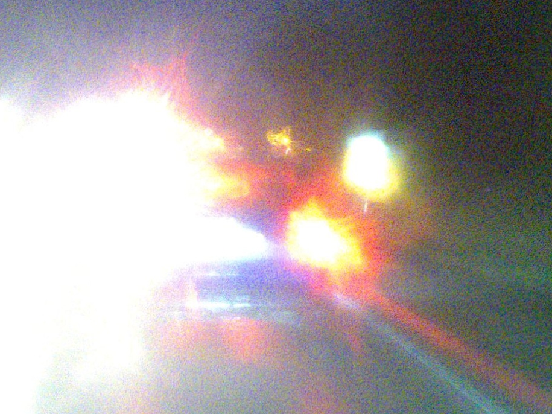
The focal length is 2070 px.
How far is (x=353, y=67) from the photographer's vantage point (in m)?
63.8

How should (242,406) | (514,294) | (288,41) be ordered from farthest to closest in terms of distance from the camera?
1. (288,41)
2. (514,294)
3. (242,406)

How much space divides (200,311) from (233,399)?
2.68 m

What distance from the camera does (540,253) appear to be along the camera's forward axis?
29082 mm

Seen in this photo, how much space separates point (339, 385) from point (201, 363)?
45.3 inches

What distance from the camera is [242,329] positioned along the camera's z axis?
55.1ft

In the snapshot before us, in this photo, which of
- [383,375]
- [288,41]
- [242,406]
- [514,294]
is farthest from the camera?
[288,41]

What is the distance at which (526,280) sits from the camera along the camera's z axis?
29293 millimetres

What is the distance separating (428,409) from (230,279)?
317 centimetres

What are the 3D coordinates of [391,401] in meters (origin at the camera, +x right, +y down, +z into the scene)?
(0.81, 1.36, 14.54)

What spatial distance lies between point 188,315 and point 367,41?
47587 millimetres

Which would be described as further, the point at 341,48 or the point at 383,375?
the point at 341,48

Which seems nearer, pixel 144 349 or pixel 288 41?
pixel 144 349

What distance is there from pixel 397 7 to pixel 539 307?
117 feet

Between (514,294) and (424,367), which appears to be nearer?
(424,367)

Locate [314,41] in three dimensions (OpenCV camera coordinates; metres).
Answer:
(1.19, -5.06, 63.79)

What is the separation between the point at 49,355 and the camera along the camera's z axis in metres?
17.2

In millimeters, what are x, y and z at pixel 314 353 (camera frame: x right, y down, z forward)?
(312, 1188, 16826)

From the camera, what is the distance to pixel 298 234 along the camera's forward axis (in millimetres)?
16788

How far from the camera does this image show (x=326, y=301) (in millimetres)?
16719

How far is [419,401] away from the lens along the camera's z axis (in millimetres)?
14512

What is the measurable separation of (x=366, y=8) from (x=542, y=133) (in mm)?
35241

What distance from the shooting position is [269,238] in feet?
55.1
